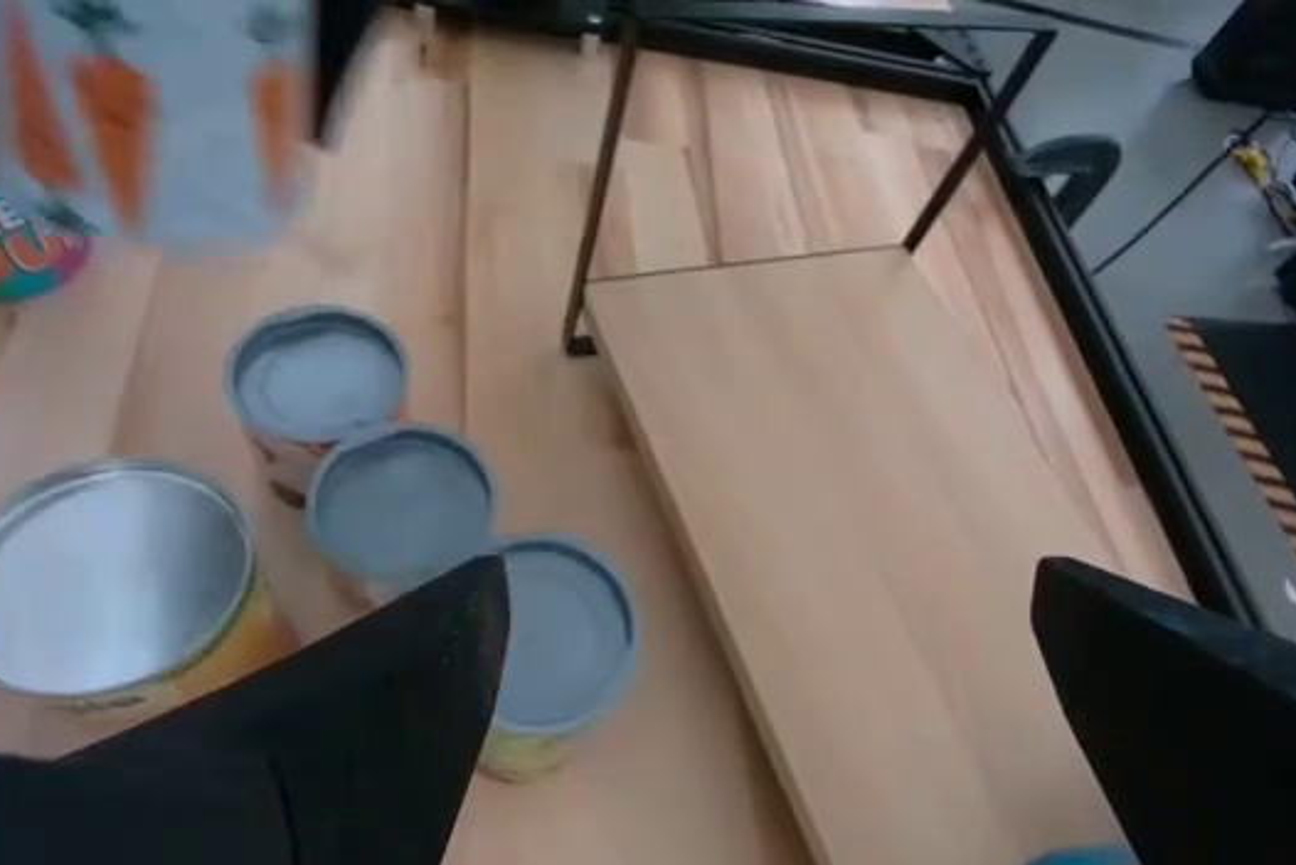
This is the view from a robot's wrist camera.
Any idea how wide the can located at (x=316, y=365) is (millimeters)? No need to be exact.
66 millimeters
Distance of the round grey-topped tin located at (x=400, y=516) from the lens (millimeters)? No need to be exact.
287 millimeters
